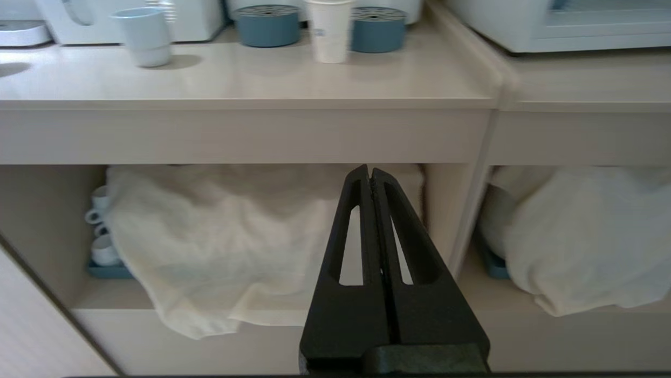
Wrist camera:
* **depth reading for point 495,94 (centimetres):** 44.7
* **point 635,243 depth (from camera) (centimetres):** 71.8
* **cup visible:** True
